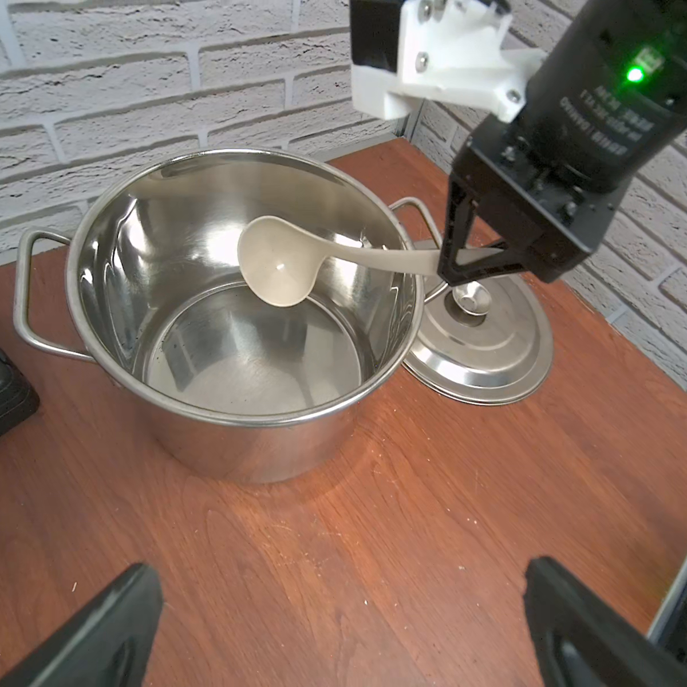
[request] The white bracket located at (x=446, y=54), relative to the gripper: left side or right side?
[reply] Pretty sure it's right.
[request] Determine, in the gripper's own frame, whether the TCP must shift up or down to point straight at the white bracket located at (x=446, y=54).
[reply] For pointing at the white bracket located at (x=446, y=54), the required vertical shift in the gripper's frame is up.
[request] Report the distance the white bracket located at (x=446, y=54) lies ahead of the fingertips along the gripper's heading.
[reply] It's 15.1 cm.
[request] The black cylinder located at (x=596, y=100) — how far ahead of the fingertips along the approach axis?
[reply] The black cylinder located at (x=596, y=100): 10.4 cm.
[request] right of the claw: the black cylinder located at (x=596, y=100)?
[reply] yes
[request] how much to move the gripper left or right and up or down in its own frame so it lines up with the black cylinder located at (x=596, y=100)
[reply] Move 9.3 cm to the right and 10.2 cm up.
